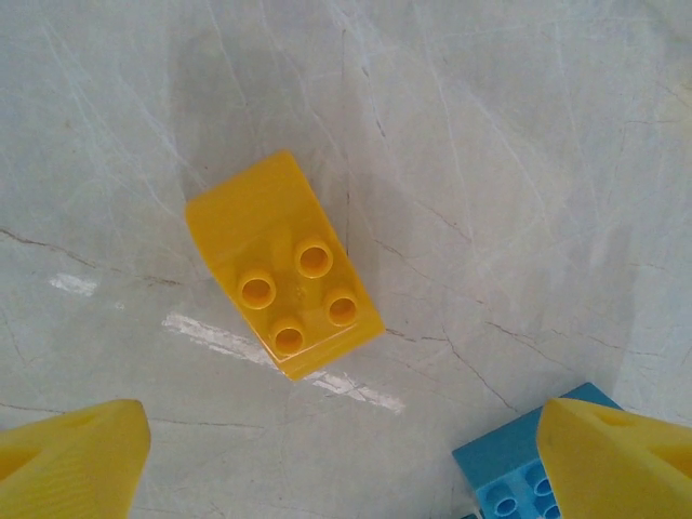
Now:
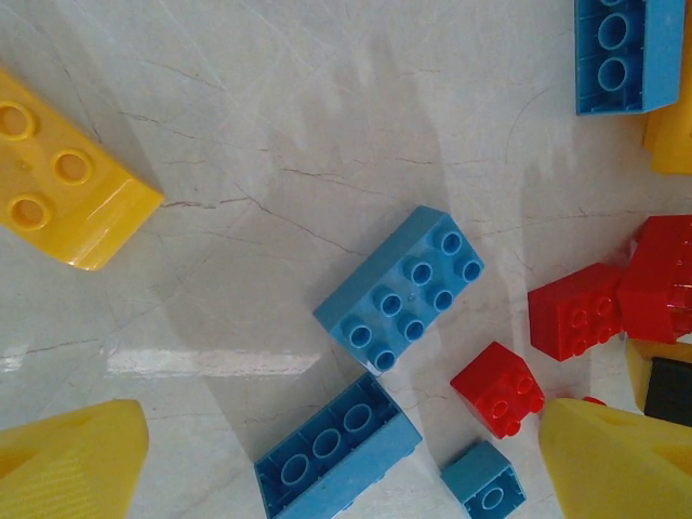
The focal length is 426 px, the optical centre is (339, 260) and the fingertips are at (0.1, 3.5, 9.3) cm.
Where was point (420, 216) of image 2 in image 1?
[583, 392]
